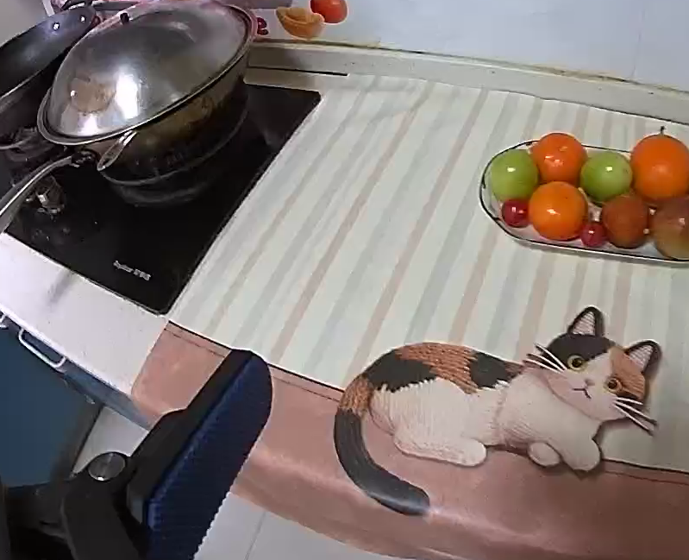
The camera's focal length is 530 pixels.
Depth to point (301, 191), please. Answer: ~25.8 inches
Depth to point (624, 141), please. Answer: ~23.3 inches
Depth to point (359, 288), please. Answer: ~21.8 inches
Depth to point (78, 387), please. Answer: ~52.1 inches
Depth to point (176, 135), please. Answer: ~23.7 inches
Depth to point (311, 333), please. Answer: ~21.0 inches
